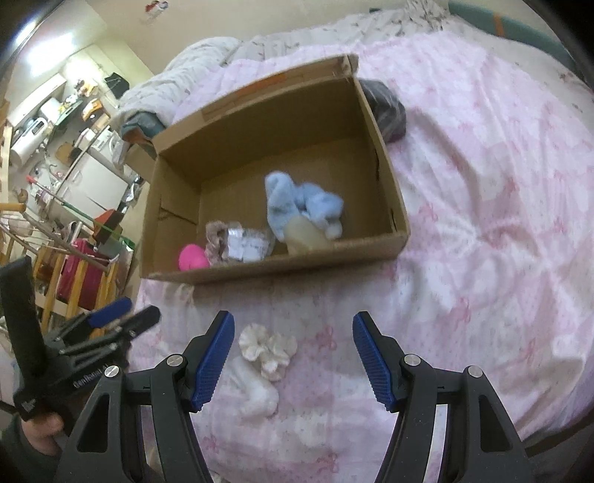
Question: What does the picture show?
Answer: Black gripper jaws with blue pads reach over a pink patterned bedspread, where a white scrunchie and a white bundle lie in front of an open cardboard box holding a few small items.

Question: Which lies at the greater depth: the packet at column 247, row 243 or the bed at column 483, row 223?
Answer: The packet.

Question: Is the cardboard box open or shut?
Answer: The cardboard box is open.

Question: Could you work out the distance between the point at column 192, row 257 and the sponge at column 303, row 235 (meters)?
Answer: 0.165 metres.

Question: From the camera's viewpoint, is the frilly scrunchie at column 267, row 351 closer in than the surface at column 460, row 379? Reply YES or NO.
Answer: NO.

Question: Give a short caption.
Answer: Gripper over a bed with a cardboard box

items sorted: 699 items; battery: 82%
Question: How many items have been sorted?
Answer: 699 items have been sorted.

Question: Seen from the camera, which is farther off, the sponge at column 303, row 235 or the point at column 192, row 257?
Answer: The point at column 192, row 257.

